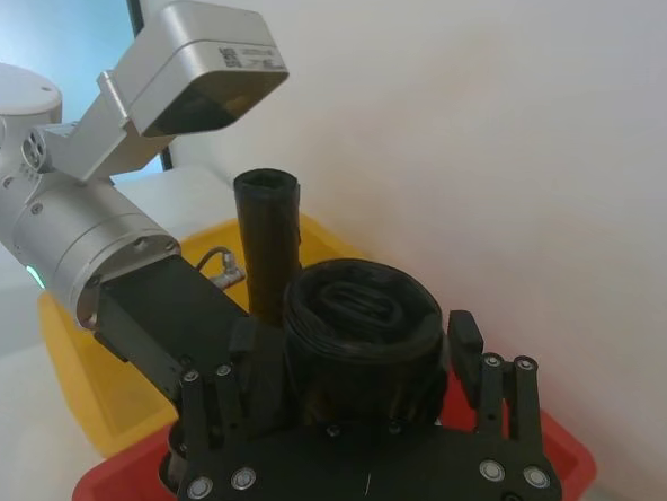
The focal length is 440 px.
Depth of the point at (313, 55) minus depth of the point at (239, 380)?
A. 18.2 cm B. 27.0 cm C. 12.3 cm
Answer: B. 27.0 cm
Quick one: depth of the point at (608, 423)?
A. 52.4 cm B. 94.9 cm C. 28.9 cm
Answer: C. 28.9 cm
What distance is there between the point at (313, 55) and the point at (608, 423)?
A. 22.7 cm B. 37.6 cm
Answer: B. 37.6 cm
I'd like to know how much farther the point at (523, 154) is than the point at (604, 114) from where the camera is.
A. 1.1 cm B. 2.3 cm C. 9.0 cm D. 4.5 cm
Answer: D. 4.5 cm
